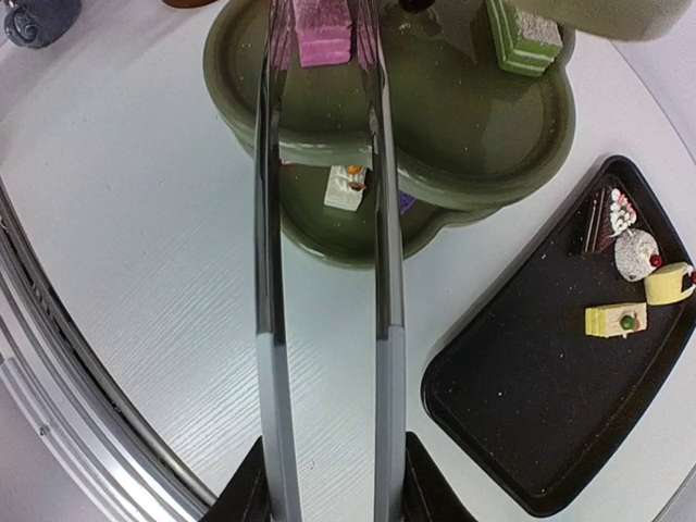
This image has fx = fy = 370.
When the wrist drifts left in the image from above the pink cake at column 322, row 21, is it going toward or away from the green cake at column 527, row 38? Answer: Away from.
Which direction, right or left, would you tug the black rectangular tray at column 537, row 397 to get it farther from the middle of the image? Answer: Right.
